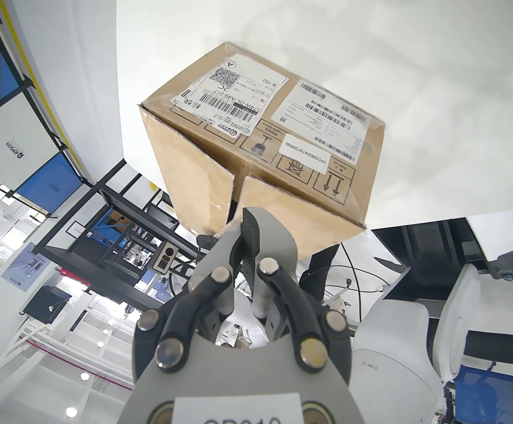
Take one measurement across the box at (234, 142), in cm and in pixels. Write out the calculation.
Physical size ≈ 23.9 cm
Edges: (143, 122), (375, 175)
Size in pixels = √((375 − 143)² + (175 − 122)²) = 238 px
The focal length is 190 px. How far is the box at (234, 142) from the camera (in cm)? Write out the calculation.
Depth = focal length × physical size / size in pixels = 190 × 23.9 / 238 = 19.1 cm
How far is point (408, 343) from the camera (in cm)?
44.7
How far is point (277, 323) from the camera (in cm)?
7.8
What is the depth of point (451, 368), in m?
0.421
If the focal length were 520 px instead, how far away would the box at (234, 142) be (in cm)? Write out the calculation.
Depth = focal length × physical size / size in pixels = 520 × 23.9 / 238 = 52.2 cm
